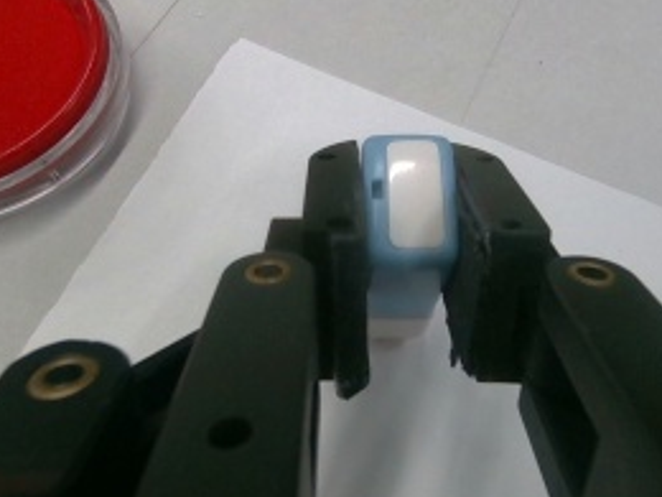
The depth at point x=345, y=161 is 10.6 centimetres.
Behind point x=169, y=327, at a greater camera distance, sits point x=612, y=14, by 4.1 centimetres.
Of point x=594, y=8 and point x=322, y=454, the camera is closer to point x=322, y=454.
The depth at point x=42, y=189 is 13.7 centimetres.
As far as I can tell, point x=362, y=64 is 15.8 centimetres from the camera.
